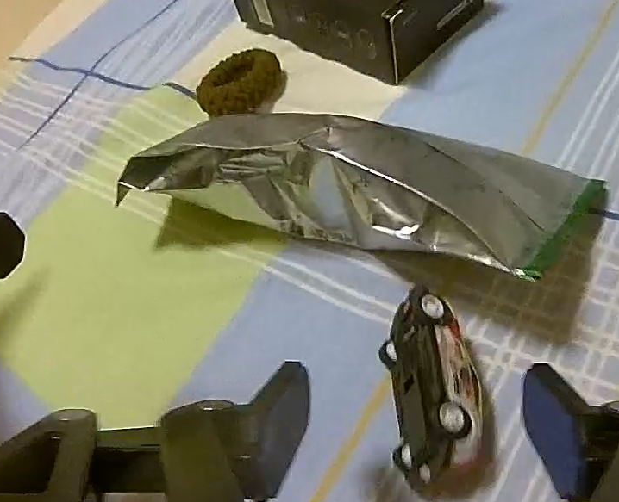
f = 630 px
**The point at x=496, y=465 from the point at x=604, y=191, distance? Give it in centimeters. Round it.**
12 centimeters

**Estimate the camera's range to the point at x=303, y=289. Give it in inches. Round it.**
10 inches

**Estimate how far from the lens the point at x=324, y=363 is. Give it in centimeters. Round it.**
23 centimeters

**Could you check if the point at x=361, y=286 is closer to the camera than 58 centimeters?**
Yes

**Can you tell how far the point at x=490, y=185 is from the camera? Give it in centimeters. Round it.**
21 centimeters

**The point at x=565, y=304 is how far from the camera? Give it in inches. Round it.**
9 inches

